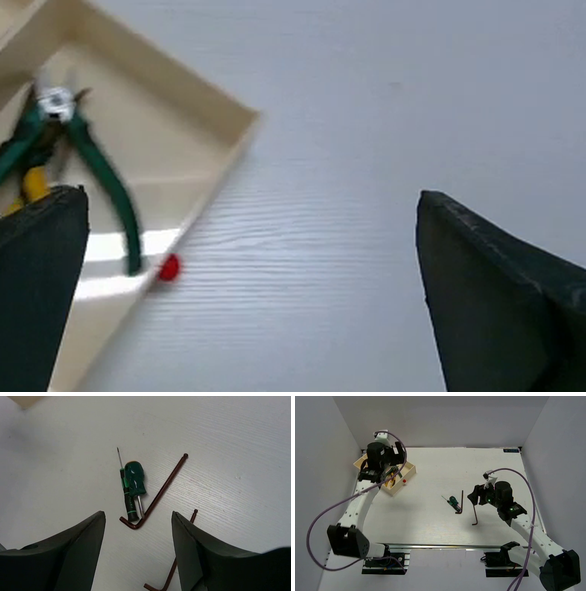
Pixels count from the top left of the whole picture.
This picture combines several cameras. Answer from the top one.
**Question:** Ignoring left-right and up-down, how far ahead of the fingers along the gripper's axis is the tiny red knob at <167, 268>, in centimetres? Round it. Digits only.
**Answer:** 10

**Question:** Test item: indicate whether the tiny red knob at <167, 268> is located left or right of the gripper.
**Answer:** left

